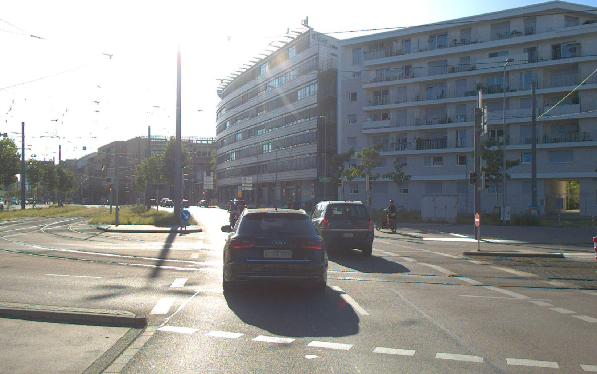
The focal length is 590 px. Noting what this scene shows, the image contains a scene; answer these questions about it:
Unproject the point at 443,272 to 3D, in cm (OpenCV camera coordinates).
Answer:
(347, 195, 1399)

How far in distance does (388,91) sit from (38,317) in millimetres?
68681

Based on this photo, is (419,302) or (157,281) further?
(157,281)

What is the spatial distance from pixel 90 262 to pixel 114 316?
31.6ft

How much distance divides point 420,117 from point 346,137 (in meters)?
10.5

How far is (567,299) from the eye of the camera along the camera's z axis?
9980mm

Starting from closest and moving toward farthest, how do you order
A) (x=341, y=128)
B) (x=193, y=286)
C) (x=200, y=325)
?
(x=200, y=325) → (x=193, y=286) → (x=341, y=128)

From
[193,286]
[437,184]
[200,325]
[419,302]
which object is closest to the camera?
[200,325]

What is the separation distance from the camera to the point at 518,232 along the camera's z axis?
32404 mm

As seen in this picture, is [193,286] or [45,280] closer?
[193,286]

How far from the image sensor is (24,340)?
665 cm

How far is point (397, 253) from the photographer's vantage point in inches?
760

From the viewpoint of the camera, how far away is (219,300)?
9.64 m

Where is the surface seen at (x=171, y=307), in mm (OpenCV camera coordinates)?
(-1928, 1743, 8894)

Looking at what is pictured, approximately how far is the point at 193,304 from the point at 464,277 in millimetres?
6740

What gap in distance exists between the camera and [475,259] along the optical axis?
56.9ft

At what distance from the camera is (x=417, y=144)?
70.1 m

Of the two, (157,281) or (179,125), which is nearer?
(157,281)

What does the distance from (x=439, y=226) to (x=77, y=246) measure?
24.8 metres

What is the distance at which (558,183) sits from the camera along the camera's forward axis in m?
67.8

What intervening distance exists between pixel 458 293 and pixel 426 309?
2.08 metres

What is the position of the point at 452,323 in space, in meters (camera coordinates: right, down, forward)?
(2.06, 1.74, 7.80)

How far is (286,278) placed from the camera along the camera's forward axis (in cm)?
916
